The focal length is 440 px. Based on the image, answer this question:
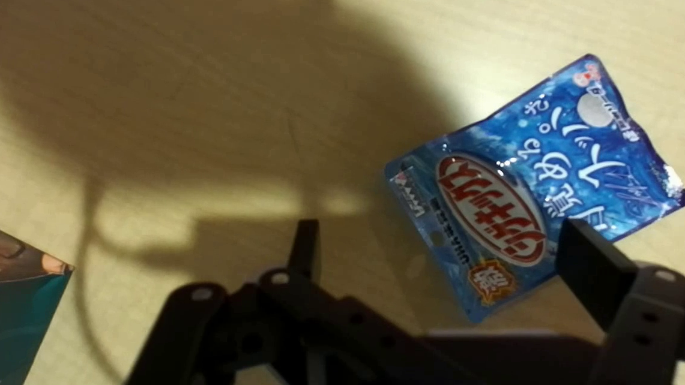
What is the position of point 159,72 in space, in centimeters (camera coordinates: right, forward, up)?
(-10.0, 24.6, 6.6)

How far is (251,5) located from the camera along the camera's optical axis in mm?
241

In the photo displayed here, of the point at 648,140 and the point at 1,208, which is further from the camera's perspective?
the point at 1,208

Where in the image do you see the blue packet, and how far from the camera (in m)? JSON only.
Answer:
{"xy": [502, 157], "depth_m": 0.217}

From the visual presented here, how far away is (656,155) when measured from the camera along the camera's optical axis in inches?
8.27

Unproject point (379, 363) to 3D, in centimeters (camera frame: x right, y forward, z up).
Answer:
(0.7, 7.9, -3.1)

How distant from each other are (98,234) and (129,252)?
21 mm

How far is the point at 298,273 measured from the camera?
0.391 feet

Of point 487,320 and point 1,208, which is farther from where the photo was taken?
point 1,208

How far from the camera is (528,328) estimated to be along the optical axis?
0.222 meters

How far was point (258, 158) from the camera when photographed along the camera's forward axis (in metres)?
0.238

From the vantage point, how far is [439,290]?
225mm

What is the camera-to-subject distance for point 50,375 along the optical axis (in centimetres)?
25.0

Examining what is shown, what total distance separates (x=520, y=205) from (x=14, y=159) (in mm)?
277

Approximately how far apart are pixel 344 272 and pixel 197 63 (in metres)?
0.139

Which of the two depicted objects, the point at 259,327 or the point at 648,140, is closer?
the point at 259,327

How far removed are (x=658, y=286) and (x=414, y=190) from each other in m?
0.126

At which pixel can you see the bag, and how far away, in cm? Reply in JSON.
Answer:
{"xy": [15, 330], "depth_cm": 21.8}

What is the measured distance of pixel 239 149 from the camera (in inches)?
9.42
